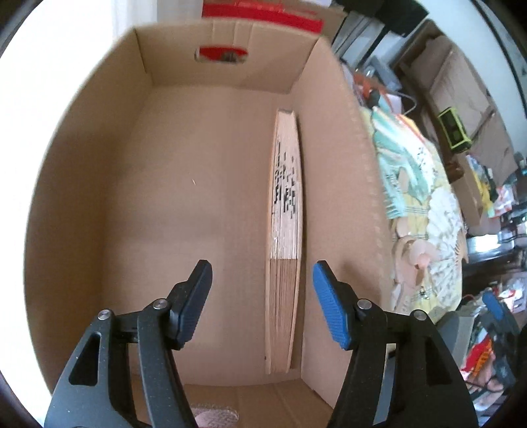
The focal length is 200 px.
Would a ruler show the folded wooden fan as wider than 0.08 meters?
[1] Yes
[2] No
2
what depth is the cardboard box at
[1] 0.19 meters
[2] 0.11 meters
1
